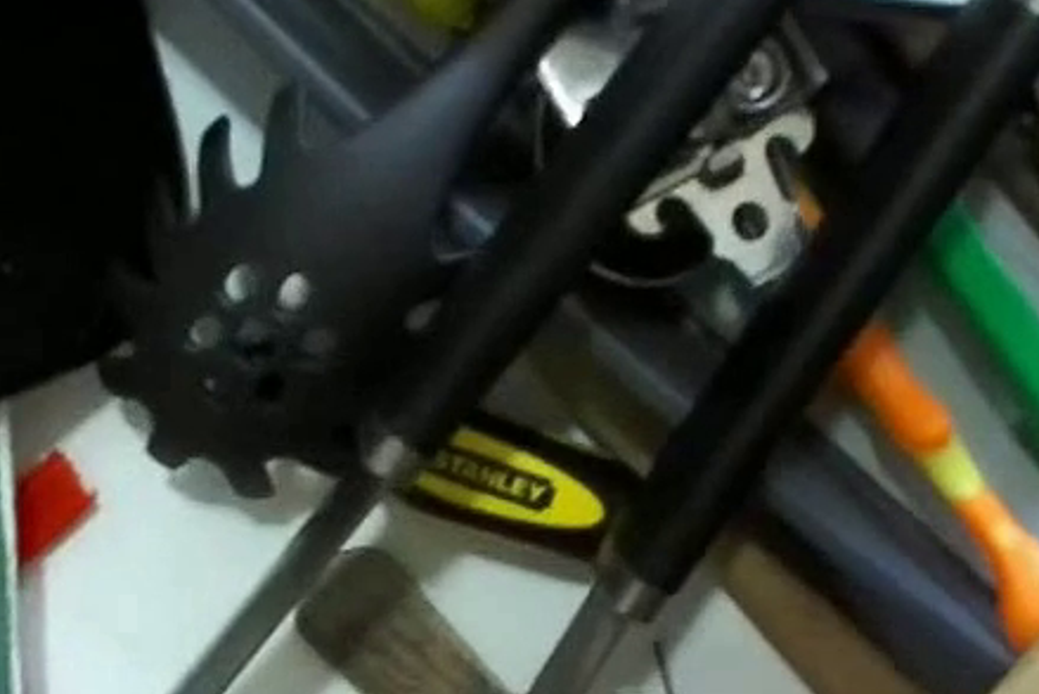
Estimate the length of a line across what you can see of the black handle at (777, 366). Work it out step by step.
Actual size: about 13.9 cm
Opposite edges: (630, 575), (1029, 10)
Size in pixels = sqrt((1029 - 630)^2 + (575 - 10)^2) = 692 px
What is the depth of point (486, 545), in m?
0.402
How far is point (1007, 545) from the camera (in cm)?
33.9
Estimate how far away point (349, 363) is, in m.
0.340
